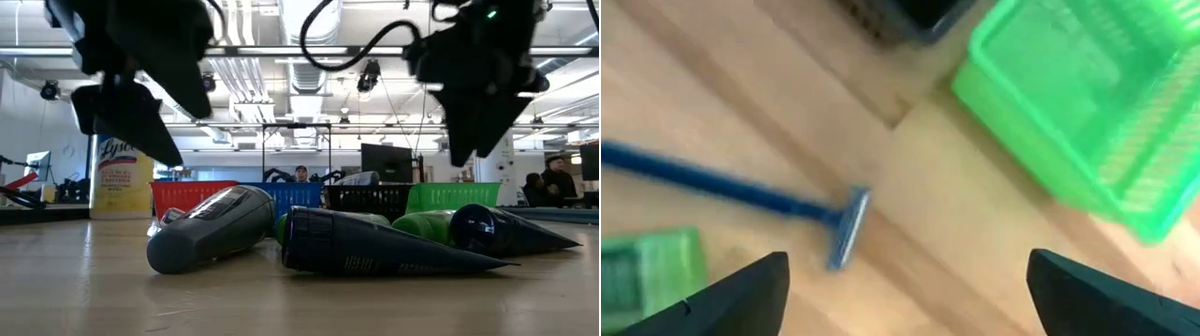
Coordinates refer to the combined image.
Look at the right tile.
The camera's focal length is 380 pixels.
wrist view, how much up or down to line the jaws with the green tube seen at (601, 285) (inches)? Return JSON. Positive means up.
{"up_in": -0.7}
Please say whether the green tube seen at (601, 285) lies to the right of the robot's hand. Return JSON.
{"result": false}
